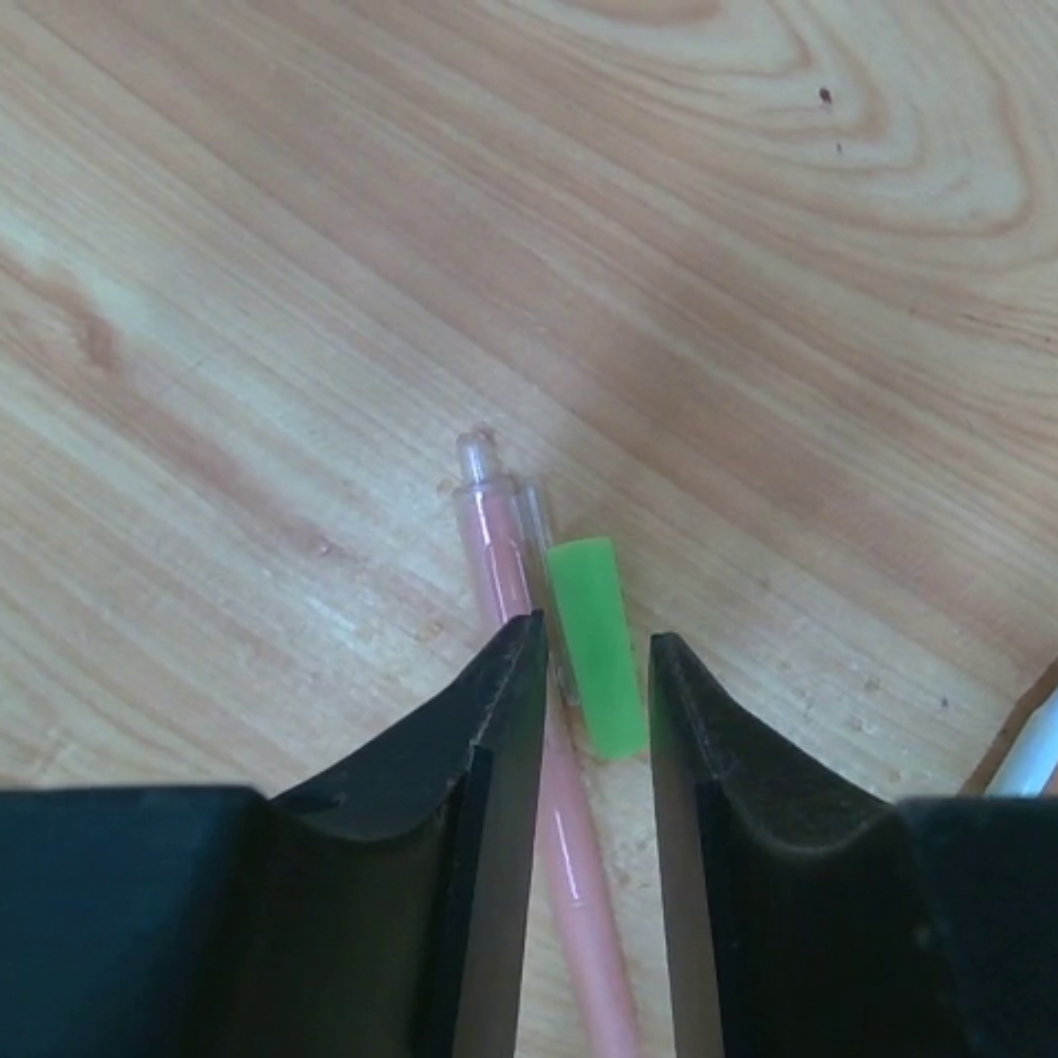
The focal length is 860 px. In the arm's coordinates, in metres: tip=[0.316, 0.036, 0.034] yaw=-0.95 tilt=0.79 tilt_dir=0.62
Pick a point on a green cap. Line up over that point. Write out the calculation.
Green cap: pixel (594, 646)
Going straight down, the gripper lands at: (594, 632)
Offset right in the image ≈ 0.000 m
Offset up in the image ≈ -0.002 m
Image right, in the arm's axes = (cos(yaw), sin(yaw)) = (cos(-0.95), sin(-0.95)) = (0.582, -0.813)
Image up, in the arm's axes = (-sin(yaw), cos(yaw)) = (0.813, 0.582)
Move = offset right × image right + offset up × image up = 0.000 × (0.582, -0.813) + (-0.002) × (0.813, 0.582) = (-0.002, -0.001) m
Goal = tip + move = (0.316, 0.036) + (-0.002, -0.001) = (0.314, 0.035) m
Distance to move = √((-0.002)² + (-0.001)²) = 0.002 m
Already lined up (within 0.02 m)? 0.002 < 0.02, so yes
